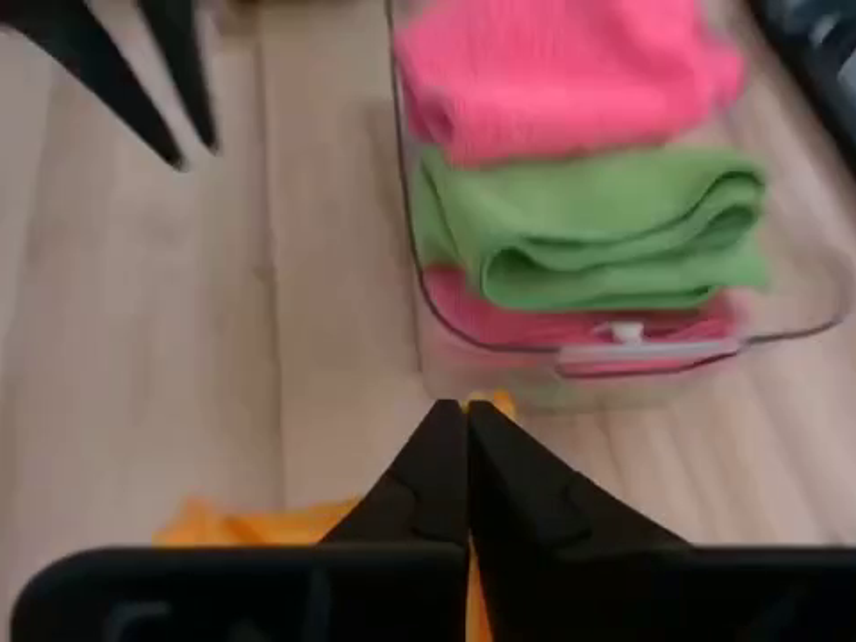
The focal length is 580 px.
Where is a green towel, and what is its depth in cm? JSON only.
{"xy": [610, 230], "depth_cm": 24.2}
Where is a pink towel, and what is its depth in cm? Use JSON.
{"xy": [543, 77], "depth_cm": 26.8}
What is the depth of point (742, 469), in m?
0.298
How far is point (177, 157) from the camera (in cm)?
20.3
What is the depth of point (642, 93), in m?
0.266
